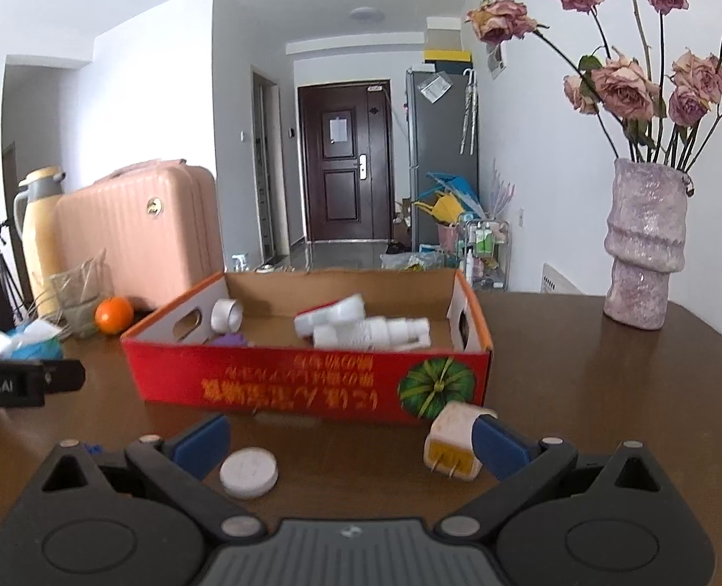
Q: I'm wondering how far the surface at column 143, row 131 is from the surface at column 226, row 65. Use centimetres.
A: 86.7 cm
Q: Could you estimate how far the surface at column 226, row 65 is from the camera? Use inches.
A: 100.1 in
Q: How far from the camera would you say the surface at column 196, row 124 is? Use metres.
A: 2.473 m
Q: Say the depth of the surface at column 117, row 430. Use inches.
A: 10.9 in
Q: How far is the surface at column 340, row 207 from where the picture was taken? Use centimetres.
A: 482.2 cm
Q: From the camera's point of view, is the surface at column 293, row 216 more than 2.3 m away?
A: Yes
